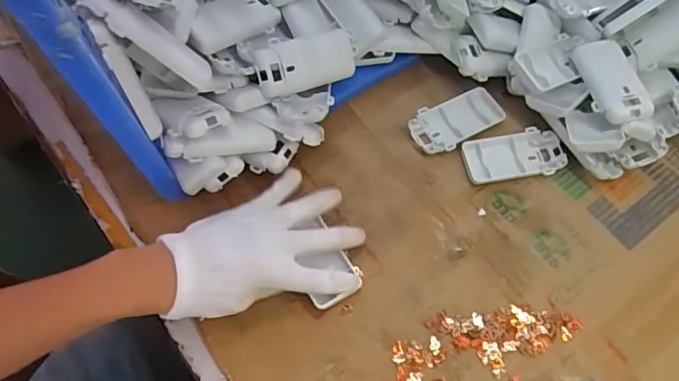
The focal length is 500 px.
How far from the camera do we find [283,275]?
0.391 meters

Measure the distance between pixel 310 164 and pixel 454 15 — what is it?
197 millimetres

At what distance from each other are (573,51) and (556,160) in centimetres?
11.1

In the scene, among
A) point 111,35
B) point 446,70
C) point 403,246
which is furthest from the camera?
point 446,70

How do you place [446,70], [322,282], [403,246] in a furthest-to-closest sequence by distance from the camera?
1. [446,70]
2. [403,246]
3. [322,282]

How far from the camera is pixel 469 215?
46.3 cm

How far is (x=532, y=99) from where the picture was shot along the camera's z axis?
0.479m

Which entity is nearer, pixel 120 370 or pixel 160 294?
pixel 160 294

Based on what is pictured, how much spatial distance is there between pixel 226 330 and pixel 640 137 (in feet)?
1.338

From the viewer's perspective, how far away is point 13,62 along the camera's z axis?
538 millimetres

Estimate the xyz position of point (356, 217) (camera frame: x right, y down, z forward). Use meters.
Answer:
(0.016, 0.026, 0.467)

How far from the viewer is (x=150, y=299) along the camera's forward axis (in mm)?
369

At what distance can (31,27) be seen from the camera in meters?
0.272

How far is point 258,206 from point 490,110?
25.0 cm

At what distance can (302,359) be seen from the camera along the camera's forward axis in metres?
0.411

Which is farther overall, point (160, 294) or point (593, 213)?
point (593, 213)

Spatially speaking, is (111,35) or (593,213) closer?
(111,35)

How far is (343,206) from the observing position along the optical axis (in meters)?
0.469

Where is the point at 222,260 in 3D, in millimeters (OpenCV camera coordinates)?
(-88, 53, 378)

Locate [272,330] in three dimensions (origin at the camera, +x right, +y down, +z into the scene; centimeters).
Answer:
(-5.7, 11.8, 42.4)

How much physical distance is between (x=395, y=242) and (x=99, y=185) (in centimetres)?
28.6

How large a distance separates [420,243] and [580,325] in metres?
0.150

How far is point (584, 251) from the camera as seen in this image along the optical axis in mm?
443
